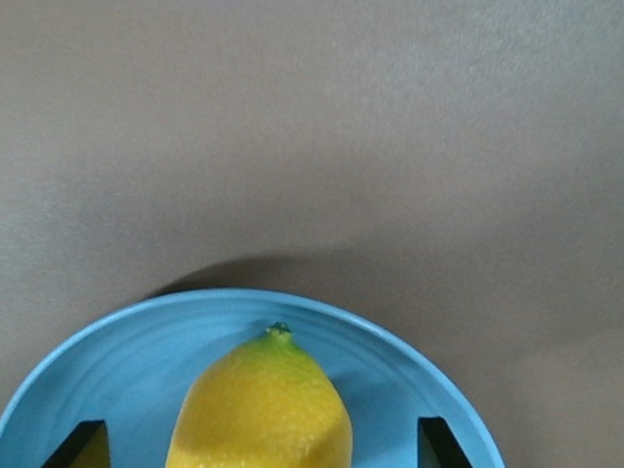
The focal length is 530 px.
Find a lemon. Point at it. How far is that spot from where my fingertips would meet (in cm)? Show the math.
Where the fingertips would meet: at (264, 426), depth ≈ 16.4 cm
Lemon: at (258, 460), depth ≈ 14.8 cm
Ahead = object depth − fingertip depth = 14.8 − 16.4 = -1.6 cm
Right of the fingertips ≈ -0.1 cm
Down from the fingertips ≈ 0.4 cm
Distance = √(ahead² + right² + down²) = √((-1.6)² + (-0.1)² + 0.4²) = 1.7 cm
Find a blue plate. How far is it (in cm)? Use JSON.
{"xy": [125, 372], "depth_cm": 20.6}
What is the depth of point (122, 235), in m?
0.21
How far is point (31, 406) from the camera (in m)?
0.20
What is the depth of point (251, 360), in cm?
17.3
